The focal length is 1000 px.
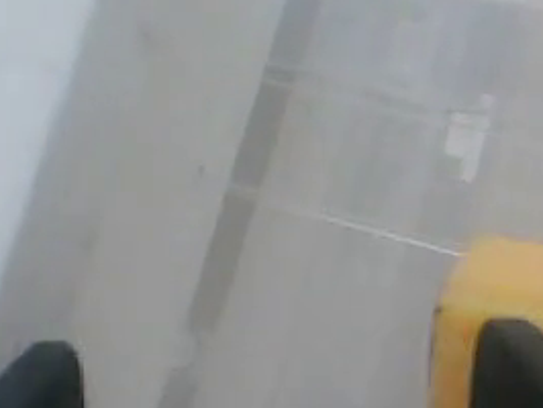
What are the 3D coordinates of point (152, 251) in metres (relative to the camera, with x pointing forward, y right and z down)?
(0.209, -0.025, 0.010)

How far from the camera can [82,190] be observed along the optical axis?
0.141 metres

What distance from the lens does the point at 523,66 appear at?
36.4cm

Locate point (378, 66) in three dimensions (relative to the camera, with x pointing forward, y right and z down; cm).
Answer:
(28.7, 3.1, -3.9)

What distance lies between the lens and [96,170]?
0.143 metres

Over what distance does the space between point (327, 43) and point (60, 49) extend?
0.422 ft

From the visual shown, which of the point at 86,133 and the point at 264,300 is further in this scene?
the point at 264,300

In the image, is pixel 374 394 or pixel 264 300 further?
pixel 374 394

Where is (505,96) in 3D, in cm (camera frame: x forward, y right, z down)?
(36.4, 8.4, -3.9)

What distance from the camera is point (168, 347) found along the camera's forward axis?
0.722 feet

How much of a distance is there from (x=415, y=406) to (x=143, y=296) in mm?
168

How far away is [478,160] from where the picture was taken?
1.182 feet

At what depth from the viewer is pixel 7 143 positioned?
0.137 m

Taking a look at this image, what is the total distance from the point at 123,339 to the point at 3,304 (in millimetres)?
76

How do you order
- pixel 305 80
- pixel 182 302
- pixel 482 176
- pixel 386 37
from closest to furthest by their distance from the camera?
pixel 182 302, pixel 305 80, pixel 386 37, pixel 482 176

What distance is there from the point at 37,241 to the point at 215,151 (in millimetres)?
91

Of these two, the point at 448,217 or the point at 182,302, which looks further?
the point at 448,217

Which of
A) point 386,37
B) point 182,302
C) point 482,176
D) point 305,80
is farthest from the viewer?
point 482,176

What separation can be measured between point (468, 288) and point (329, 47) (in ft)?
0.401

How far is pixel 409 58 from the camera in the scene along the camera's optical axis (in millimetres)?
304

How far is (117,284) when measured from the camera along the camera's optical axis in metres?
0.200

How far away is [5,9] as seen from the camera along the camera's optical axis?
0.146 meters

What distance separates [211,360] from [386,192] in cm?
8.6
